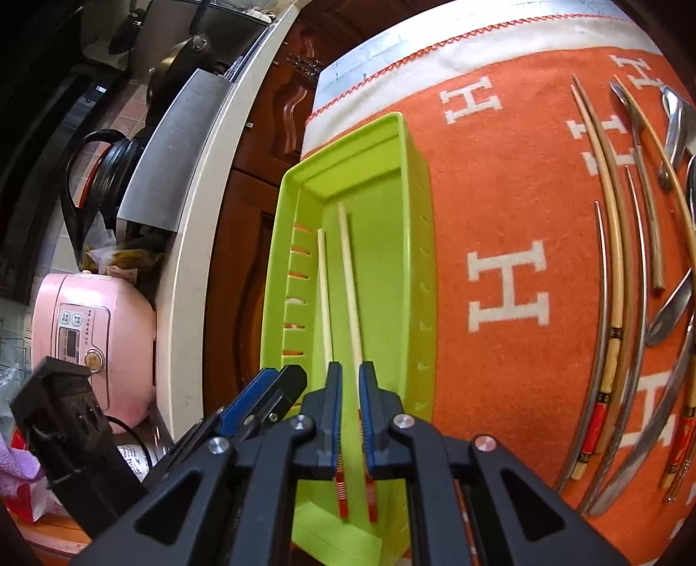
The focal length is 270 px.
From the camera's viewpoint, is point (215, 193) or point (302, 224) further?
point (215, 193)

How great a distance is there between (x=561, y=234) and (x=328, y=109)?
0.288 meters

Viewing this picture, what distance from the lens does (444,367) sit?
140mm

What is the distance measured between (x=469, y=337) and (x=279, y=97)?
52.6cm

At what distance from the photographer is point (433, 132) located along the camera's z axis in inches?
6.44

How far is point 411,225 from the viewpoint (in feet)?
0.385

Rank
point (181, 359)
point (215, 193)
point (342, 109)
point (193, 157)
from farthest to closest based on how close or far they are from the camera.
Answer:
point (193, 157)
point (215, 193)
point (342, 109)
point (181, 359)

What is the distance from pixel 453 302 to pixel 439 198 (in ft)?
0.225

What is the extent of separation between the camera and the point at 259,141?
1.152 feet

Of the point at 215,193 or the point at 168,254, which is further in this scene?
the point at 168,254

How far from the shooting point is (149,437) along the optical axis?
0.913 feet

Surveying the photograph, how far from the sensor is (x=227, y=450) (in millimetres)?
63

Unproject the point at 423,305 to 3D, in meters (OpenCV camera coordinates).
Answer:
(0.036, 0.003, 0.127)

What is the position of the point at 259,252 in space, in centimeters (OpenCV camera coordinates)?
(-12.0, -6.4, 33.9)

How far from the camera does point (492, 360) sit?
0.122 meters

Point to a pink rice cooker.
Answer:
(87,331)

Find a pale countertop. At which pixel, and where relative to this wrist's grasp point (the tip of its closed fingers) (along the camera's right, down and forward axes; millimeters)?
(196, 244), offset (-167, -97, 122)

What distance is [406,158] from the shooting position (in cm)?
12.2

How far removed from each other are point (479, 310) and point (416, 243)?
0.165ft
